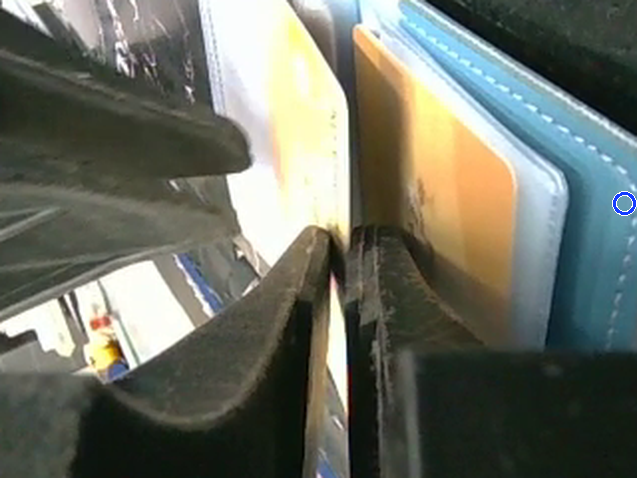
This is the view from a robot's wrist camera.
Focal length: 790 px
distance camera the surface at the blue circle 3.6 in
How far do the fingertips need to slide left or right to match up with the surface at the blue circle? Right: 1.4 in
